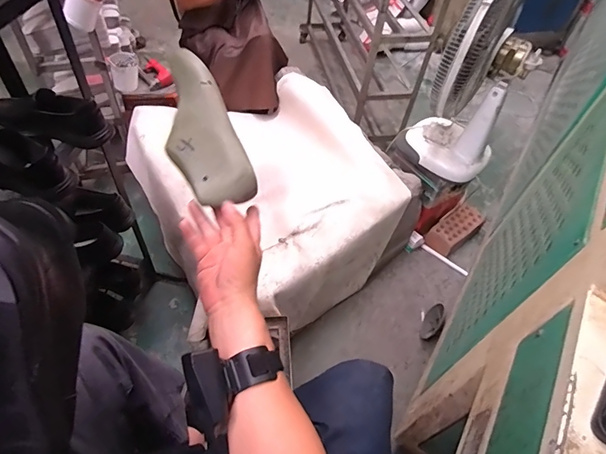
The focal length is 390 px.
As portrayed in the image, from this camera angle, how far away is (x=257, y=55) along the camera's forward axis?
1.682 metres

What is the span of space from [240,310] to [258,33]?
4.979 ft

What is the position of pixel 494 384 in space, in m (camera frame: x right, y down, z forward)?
(0.267, 0.222, 0.575)

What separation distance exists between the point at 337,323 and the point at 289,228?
1.309 ft

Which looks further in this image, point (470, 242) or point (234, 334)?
point (470, 242)

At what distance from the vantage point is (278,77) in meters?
1.781

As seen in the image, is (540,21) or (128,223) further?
(540,21)

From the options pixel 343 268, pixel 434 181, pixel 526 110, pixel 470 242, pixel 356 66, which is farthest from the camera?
pixel 356 66

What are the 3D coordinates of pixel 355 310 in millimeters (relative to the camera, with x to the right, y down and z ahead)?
(191, 312, 1475)

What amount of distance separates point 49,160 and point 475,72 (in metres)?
1.120

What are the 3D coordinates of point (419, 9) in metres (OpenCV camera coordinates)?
(0.704, -1.332, 2.547)

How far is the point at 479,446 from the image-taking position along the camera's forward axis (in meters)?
0.503

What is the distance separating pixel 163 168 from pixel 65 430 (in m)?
1.124

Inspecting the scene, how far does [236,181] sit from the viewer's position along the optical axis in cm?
50.6

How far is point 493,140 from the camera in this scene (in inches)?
81.42

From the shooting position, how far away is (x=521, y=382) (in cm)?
49.9

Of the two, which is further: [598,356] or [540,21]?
[540,21]

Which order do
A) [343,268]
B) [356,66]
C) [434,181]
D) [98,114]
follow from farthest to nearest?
1. [356,66]
2. [434,181]
3. [343,268]
4. [98,114]

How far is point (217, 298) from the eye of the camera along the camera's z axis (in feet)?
1.417

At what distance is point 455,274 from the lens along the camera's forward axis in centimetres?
154.2

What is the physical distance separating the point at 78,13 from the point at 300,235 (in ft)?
2.937

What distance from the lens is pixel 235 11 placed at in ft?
5.814

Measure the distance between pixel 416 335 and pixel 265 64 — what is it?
124.6cm
